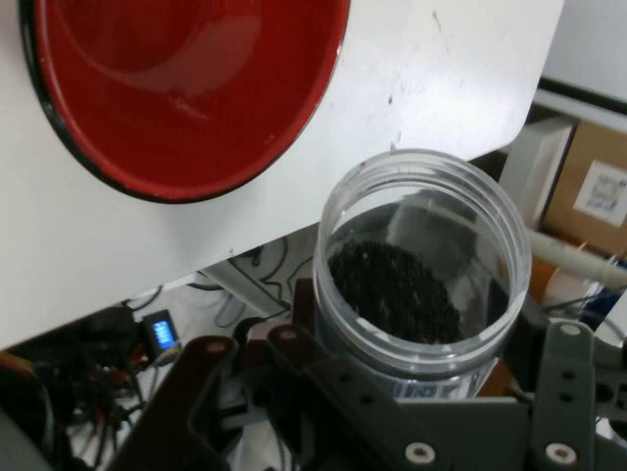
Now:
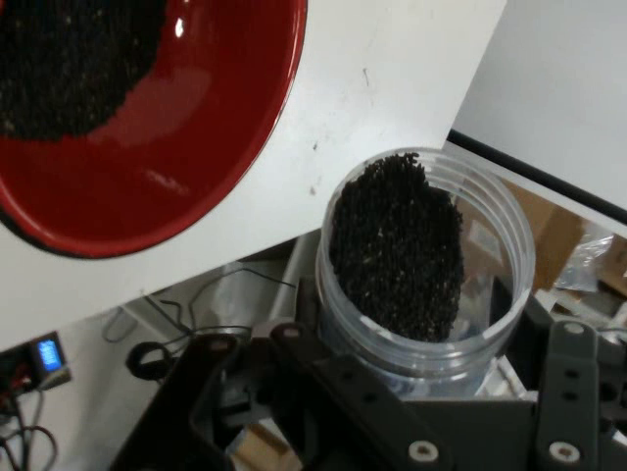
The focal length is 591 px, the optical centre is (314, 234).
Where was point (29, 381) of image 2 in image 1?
[147, 358]
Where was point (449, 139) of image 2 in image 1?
[541, 87]
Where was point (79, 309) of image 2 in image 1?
[170, 268]
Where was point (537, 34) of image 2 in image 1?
out of view
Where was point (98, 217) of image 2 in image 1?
[168, 163]
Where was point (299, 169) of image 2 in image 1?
[374, 124]
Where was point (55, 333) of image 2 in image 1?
[167, 313]
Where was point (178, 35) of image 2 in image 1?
out of view
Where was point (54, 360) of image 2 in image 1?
[168, 339]
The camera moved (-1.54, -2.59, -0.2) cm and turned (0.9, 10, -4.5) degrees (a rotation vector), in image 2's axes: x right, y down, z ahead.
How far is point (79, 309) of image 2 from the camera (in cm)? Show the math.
Match in image 1: (170, 268)
Lens distortion: small
With the camera's turn undone = (170, 268) rotated by (-0.9, -10, 4.5) degrees = (52, 263)
Parallax in y = 263 - 309 = -46 px
Pixels from centre = 263 - 234 = 29 px
Depth = (focal length * move down - pixels from centre * move ahead) / parallax = (591 * (-2.59) - 29 * (-0.2)) / (-46) = (-1530.69 - (-5.8)) / (-46) = -1524.89 / (-46) = 33.1 cm
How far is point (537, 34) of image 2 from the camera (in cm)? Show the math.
Match in image 1: out of view, so can't triangulate
Depth ~ 94.6 cm
